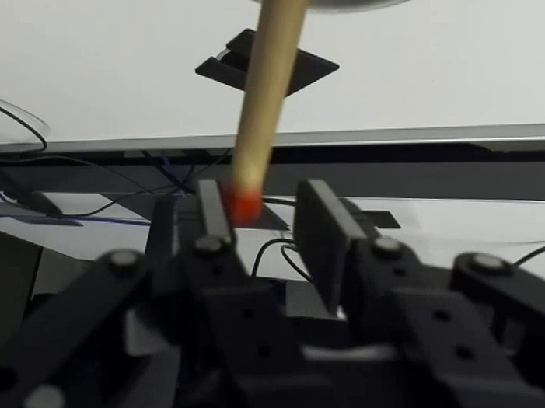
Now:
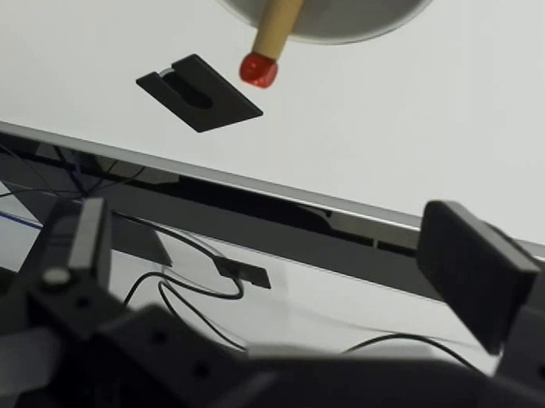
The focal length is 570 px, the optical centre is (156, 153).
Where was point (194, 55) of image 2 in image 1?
[247, 30]
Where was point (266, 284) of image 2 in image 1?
[394, 224]
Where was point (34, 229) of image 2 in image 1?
[144, 226]
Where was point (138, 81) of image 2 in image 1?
[198, 71]
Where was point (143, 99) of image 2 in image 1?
[208, 85]
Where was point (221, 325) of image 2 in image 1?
hidden
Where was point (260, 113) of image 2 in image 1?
[335, 66]
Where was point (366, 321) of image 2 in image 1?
[518, 237]
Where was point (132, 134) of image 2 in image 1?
[210, 121]
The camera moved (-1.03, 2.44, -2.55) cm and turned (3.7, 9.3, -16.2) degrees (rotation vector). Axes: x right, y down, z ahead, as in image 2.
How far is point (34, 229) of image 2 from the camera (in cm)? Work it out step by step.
Same point in image 1: (144, 226)
Lens distortion: small
Without the rotation = (144, 226) rotated by (-3.7, -9.3, 16.2) degrees = (25, 245)
Shift in y = 245 - 229 = 16 px
Pixels from centre = 245 - 153 = 92 px
Depth = (focal length * move down - pixels from centre * move ahead) / shift = (570 * 2.44 - 92 * (-2.55)) / 16 = (1390.8 - (-234.6)) / 16 = 1625.4 / 16 = 101.6 cm
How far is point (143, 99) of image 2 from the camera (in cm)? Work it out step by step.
Same point in image 1: (208, 85)
Lens distortion: small
Without the rotation = (208, 85) rotated by (-3.7, -9.3, 16.2) degrees = (128, 126)
Shift in y = 126 - 99 = 27 px
Pixels from centre = 126 - 153 = -27 px
Depth = (focal length * move down - pixels from centre * move ahead) / shift = (570 * 2.44 - (-27) * (-2.55)) / 27 = (1390.8 - 68.85) / 27 = 1321.95 / 27 = 49.0 cm
